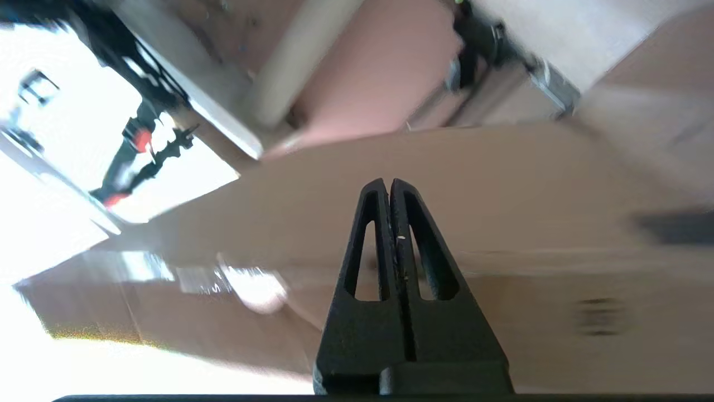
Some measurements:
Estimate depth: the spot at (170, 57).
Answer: 85.8 centimetres
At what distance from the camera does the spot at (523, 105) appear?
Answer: 120.9 centimetres
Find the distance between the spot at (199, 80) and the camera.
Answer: 88.3 centimetres
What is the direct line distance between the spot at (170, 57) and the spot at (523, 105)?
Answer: 106.7 centimetres
